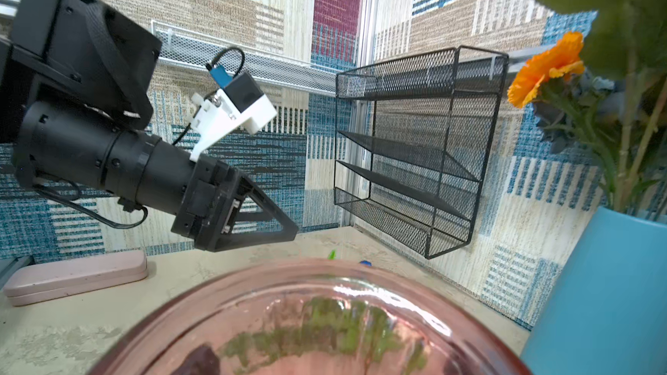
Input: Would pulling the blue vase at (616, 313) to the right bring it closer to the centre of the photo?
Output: no
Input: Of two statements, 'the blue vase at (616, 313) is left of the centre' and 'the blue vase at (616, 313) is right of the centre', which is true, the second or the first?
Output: the second
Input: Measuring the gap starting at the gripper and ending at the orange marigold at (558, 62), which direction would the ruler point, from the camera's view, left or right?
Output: right
